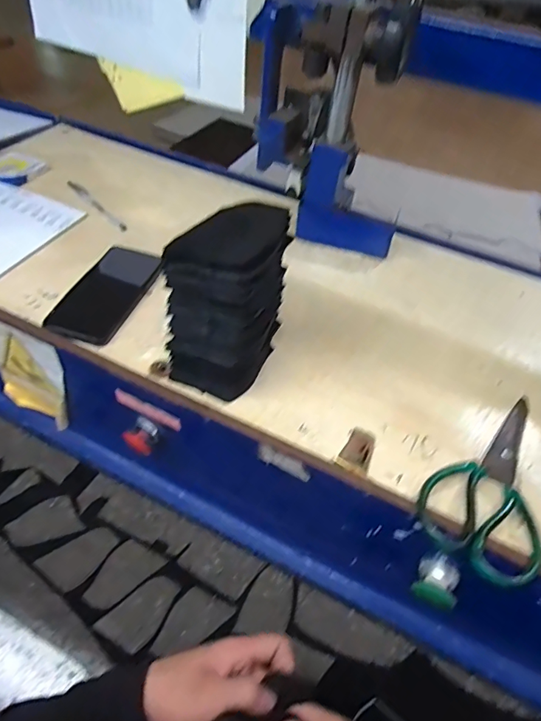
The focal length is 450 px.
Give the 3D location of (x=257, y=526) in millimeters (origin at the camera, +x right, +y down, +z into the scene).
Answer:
(-16, 203, 553)

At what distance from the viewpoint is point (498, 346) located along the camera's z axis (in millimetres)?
534

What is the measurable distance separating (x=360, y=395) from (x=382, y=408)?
0.03 m

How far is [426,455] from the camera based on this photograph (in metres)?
0.43

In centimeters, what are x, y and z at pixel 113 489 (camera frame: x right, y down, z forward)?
(-24.3, 20.0, 69.6)

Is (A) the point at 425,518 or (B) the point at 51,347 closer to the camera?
(A) the point at 425,518

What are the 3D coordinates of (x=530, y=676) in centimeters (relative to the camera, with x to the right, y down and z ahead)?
(26.8, 32.6, 47.2)

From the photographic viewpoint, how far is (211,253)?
0.35m

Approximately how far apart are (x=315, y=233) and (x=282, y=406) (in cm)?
29.1

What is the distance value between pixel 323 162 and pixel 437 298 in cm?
22.9

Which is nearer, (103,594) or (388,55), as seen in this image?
(388,55)

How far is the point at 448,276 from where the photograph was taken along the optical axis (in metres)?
0.62

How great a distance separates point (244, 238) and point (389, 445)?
0.782 feet

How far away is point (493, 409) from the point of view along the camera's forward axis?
1.550 ft

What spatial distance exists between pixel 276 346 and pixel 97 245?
0.913 ft

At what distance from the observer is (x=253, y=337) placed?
0.40 m

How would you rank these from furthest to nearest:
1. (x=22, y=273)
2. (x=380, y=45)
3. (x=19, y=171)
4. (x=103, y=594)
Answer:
(x=19, y=171) > (x=103, y=594) > (x=22, y=273) > (x=380, y=45)

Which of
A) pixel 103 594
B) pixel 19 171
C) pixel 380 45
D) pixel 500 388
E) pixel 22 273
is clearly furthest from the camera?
pixel 19 171

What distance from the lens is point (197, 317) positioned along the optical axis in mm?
385

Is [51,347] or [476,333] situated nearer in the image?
[51,347]

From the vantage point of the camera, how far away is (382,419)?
45.7cm

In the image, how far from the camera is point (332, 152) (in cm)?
56.2

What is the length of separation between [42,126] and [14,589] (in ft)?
2.50
